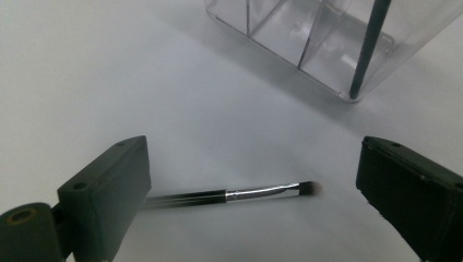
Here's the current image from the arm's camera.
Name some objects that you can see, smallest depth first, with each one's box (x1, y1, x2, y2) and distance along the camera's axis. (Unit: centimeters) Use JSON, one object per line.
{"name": "dark green stick", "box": [349, 0, 391, 99], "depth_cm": 13.4}
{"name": "clear plastic organizer", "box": [205, 0, 463, 102], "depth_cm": 15.2}

